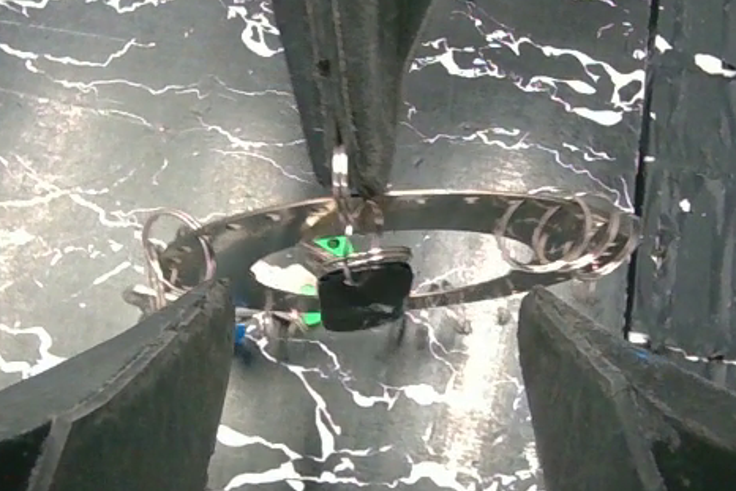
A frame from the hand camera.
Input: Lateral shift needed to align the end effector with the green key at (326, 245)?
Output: Best guess: 1.0cm to the left.
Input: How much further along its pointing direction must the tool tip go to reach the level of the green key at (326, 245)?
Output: Roughly 0.7cm ahead of the tips.
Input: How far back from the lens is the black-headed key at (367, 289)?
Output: 15.5cm from the camera.
